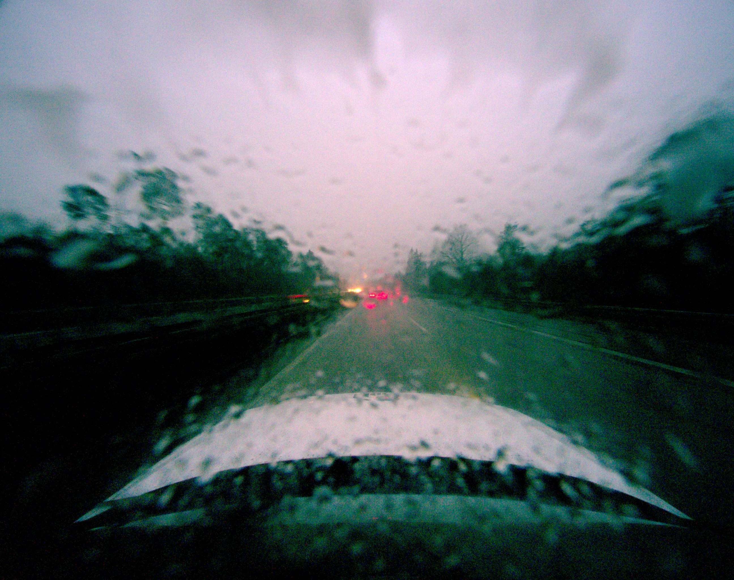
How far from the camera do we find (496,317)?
62.5 feet

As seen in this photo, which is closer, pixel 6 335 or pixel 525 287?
pixel 6 335

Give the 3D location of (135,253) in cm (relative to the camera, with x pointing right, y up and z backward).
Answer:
(-3111, 450, -3616)

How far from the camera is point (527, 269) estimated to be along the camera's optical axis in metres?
18.4

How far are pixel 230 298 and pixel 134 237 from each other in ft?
128

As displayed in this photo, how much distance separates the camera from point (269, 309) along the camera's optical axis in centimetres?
1058

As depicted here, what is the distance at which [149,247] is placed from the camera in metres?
36.2

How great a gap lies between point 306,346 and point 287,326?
2.44 m

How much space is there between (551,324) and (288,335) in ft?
55.2

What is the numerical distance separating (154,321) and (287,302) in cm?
652

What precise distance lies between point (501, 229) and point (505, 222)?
55 cm

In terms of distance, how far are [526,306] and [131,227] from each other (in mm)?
44486

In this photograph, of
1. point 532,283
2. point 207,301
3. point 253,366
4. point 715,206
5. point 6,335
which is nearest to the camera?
point 6,335

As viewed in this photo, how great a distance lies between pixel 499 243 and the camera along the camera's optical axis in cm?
1890

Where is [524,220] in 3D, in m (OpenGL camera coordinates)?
(10.04, 4.43, -18.12)

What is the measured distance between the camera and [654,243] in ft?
82.0

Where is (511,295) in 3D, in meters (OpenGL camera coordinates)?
(9.55, -0.47, -18.79)

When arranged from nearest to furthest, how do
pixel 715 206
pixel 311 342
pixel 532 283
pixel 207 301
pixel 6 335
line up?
1. pixel 6 335
2. pixel 207 301
3. pixel 311 342
4. pixel 532 283
5. pixel 715 206

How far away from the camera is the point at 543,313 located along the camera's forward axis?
1793 centimetres

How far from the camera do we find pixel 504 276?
1877 cm

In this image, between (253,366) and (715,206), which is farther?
(715,206)

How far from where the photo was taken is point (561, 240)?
17.4m
